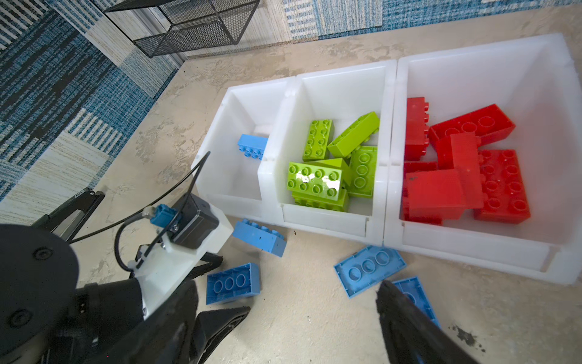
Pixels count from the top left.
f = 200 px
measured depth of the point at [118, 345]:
6.1cm.
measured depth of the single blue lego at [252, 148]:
31.7cm.
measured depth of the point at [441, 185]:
17.1cm.
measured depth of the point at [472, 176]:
17.9cm.
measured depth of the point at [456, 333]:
17.3cm.
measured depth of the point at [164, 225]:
18.9cm.
